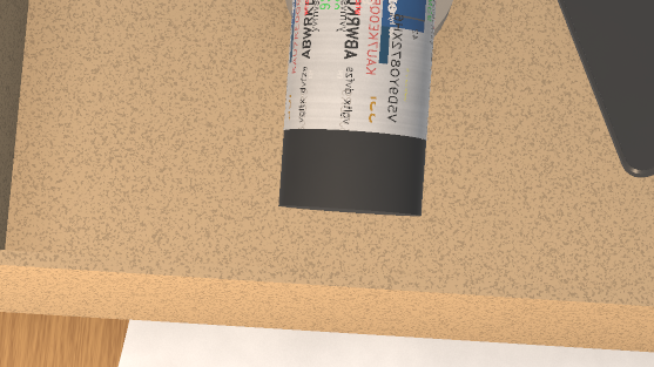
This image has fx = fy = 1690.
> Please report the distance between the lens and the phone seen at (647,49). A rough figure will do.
94 centimetres
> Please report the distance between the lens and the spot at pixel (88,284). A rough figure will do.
85 centimetres
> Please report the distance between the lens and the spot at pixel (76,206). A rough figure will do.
99 centimetres
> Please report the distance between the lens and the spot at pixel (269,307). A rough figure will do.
90 centimetres
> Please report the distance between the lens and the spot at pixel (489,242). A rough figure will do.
99 centimetres
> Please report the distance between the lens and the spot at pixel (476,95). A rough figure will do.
101 centimetres
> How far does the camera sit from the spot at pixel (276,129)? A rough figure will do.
100 centimetres
